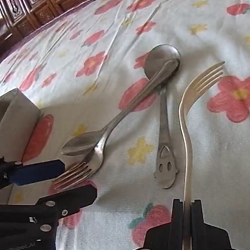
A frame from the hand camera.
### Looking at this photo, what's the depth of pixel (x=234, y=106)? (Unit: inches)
Estimated at 7.2 in.

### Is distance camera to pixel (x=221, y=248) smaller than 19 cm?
yes

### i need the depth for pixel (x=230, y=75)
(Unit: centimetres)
I'd estimate 20.7 cm.

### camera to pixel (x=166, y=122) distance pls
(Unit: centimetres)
Pixel (x=166, y=122) sits about 21.4 cm away.

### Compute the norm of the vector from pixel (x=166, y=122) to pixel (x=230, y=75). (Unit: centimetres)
Roughly 7.4 cm in a straight line.

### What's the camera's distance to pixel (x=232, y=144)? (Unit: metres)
Close to 0.165 m.

